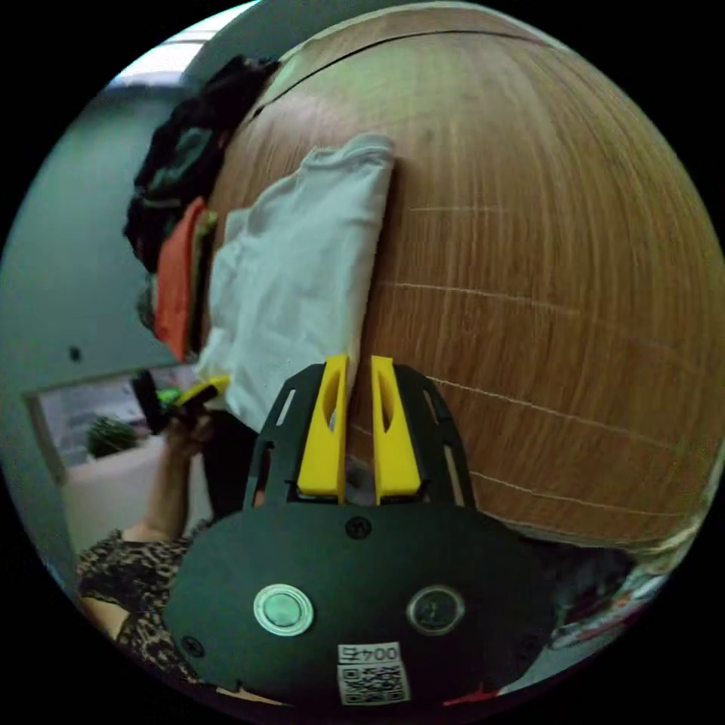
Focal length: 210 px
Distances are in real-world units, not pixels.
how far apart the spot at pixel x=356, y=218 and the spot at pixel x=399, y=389 Approximately 13.6 cm
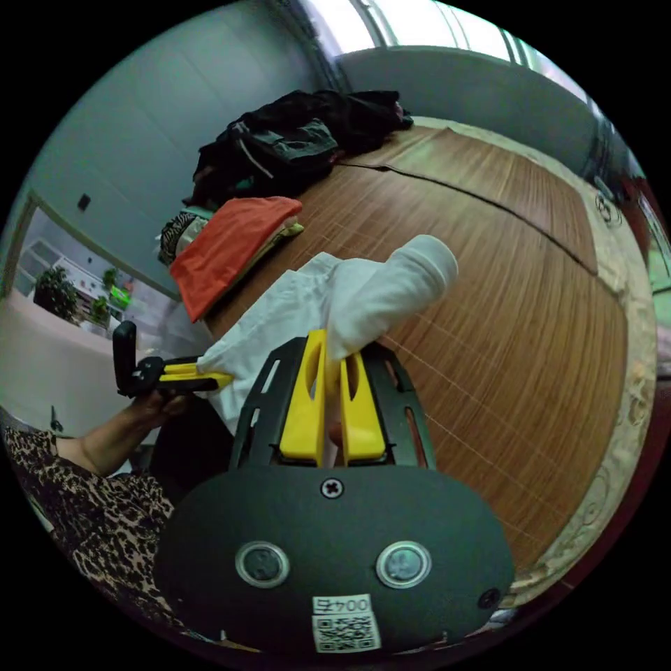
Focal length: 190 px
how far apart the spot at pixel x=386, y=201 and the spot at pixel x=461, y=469 Approximately 62.0 cm
